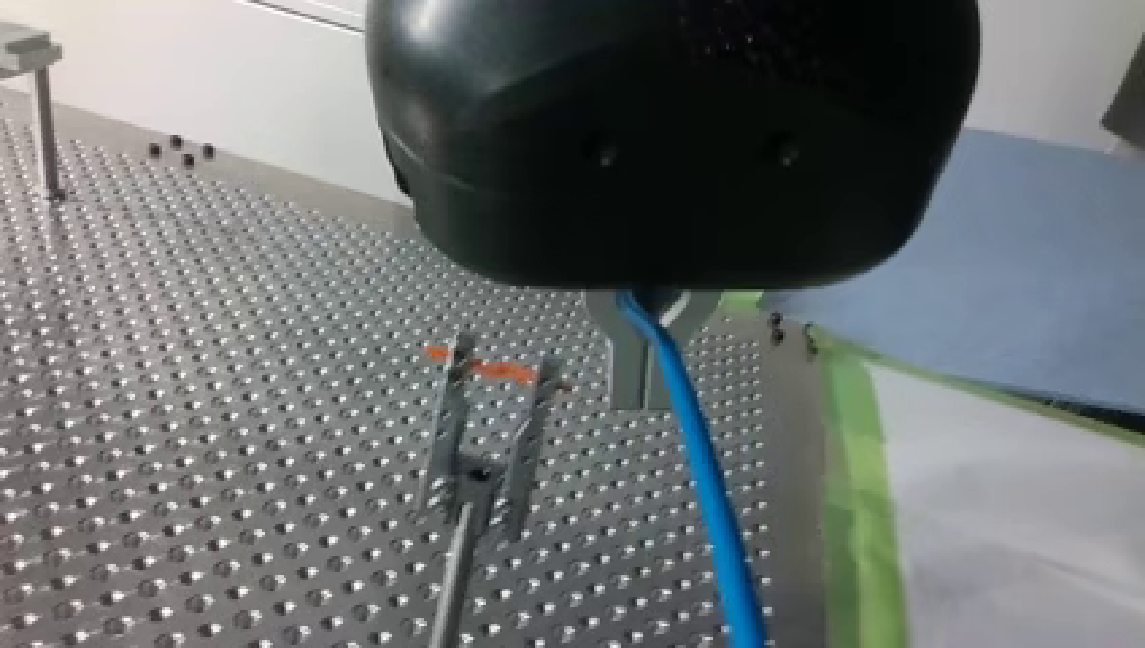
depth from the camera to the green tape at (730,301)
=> about 0.698 metres
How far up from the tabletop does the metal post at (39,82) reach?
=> about 0.082 metres
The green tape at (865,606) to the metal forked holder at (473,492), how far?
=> about 0.258 metres
